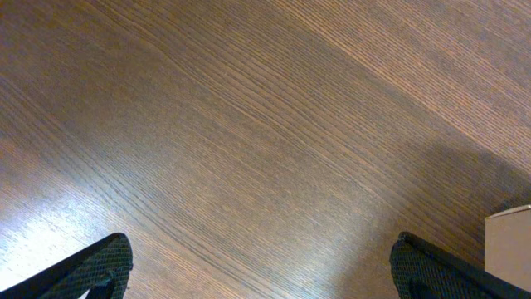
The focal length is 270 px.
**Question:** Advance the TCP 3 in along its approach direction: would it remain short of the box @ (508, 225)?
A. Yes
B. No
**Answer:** A

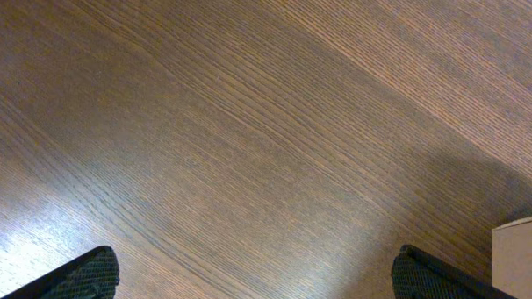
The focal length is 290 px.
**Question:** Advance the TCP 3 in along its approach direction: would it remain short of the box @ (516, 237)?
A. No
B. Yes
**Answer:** B

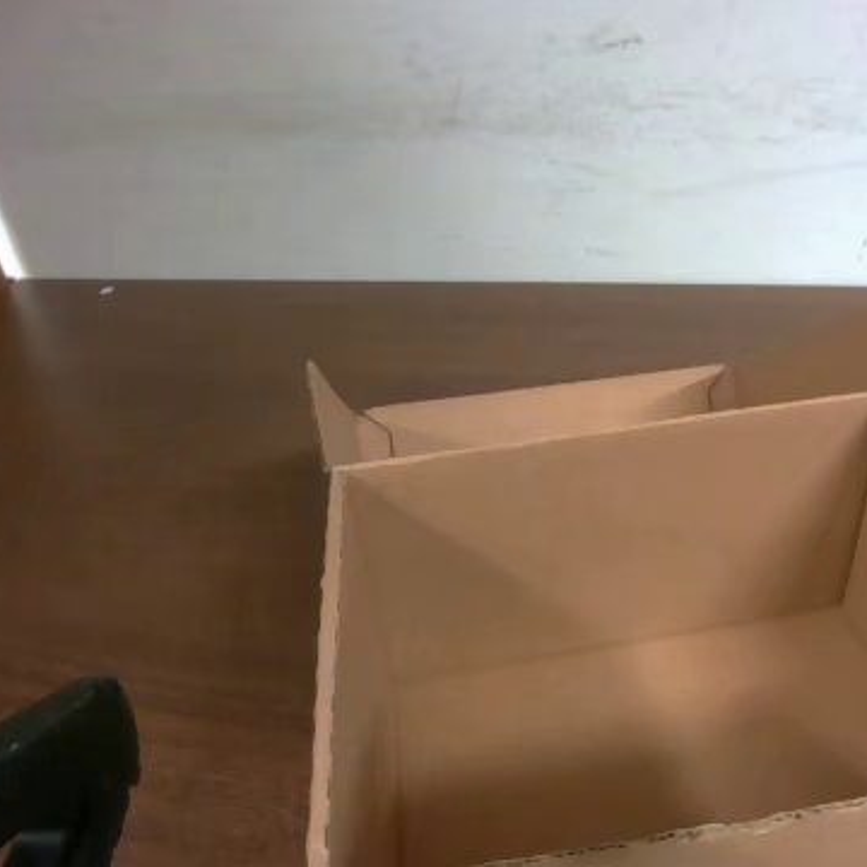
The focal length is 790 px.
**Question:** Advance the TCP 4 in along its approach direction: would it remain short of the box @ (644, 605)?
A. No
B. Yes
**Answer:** B

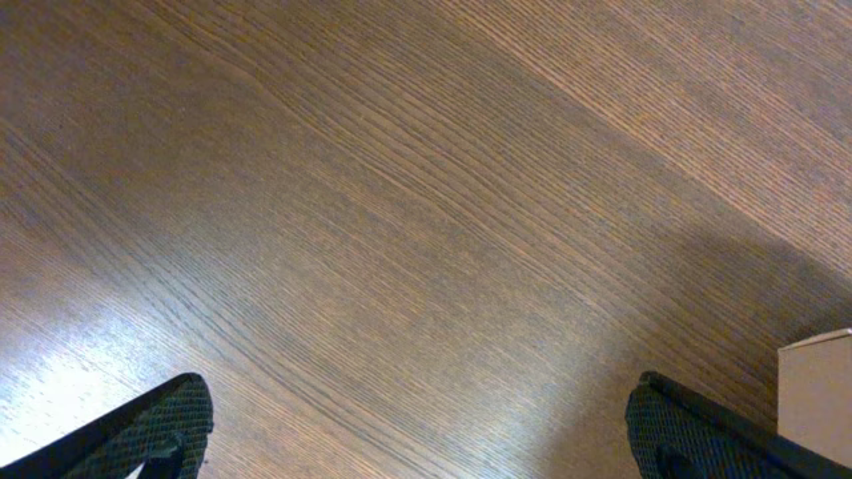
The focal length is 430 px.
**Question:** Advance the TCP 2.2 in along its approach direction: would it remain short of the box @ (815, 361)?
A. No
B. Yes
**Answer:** B

